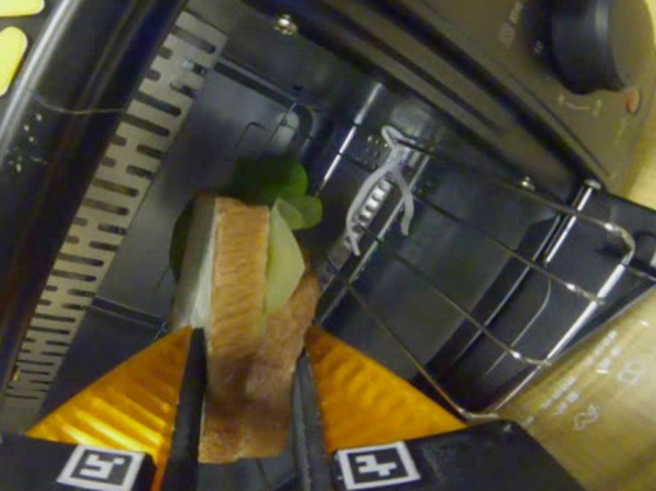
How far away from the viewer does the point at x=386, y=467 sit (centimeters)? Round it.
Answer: 8 cm
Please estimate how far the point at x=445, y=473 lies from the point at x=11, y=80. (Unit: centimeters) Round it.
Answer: 64 cm
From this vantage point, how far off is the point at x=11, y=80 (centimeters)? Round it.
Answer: 44 cm
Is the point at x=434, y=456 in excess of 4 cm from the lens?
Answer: Yes
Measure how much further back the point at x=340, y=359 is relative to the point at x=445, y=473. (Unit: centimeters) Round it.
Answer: 6 cm
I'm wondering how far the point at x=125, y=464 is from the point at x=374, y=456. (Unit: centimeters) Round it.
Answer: 5 cm
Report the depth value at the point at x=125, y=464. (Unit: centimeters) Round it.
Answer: 7 cm
